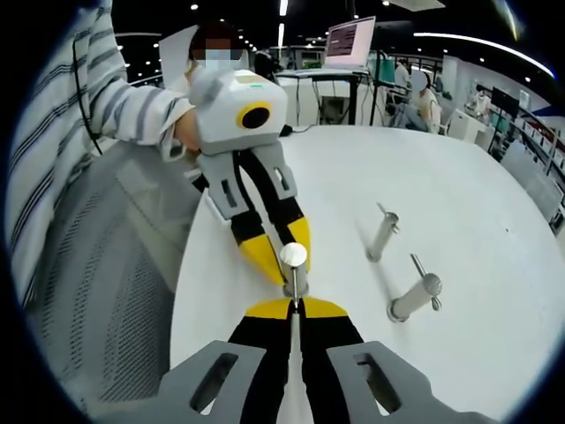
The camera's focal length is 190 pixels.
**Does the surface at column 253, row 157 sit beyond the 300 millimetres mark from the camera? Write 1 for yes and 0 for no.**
0

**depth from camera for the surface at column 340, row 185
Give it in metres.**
The surface at column 340, row 185 sits about 0.290 metres away.

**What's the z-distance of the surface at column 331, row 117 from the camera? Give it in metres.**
2.203 metres or so.

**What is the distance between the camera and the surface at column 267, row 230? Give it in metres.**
0.232 metres from the camera.

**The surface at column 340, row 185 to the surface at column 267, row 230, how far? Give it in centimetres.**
The distance is about 14.0 centimetres.

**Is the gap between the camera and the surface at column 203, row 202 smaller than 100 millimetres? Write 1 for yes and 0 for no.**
0

